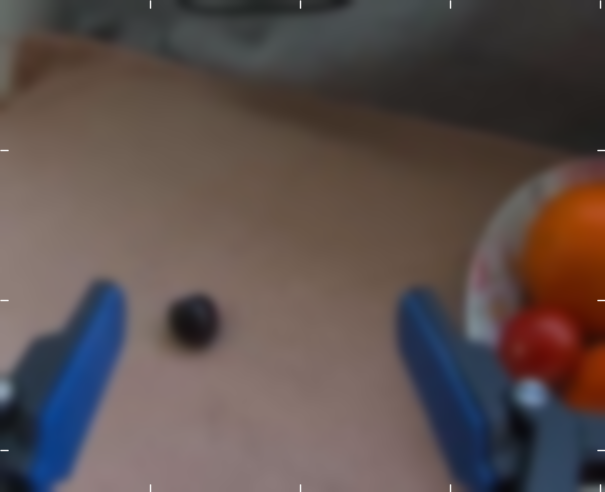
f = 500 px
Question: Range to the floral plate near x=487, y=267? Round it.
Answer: 20 centimeters

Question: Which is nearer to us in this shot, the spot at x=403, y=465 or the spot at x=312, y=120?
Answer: the spot at x=403, y=465

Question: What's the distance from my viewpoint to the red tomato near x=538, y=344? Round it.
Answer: 16 centimeters

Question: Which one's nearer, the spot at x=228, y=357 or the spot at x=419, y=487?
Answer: the spot at x=419, y=487

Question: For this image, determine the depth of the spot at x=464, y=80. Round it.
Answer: 24 centimeters

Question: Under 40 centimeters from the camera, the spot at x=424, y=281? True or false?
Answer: true

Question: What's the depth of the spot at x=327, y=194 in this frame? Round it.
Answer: 28 centimeters

